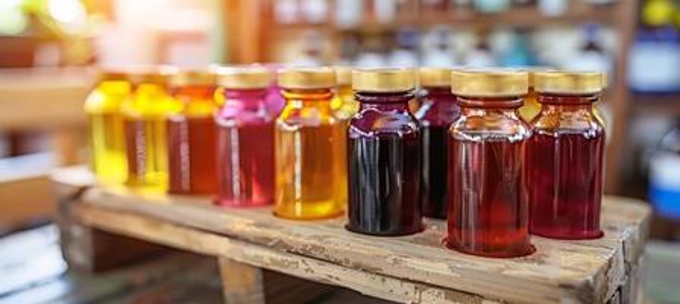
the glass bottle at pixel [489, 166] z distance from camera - 0.364 meters
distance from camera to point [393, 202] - 0.391 meters
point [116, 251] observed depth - 0.513 meters
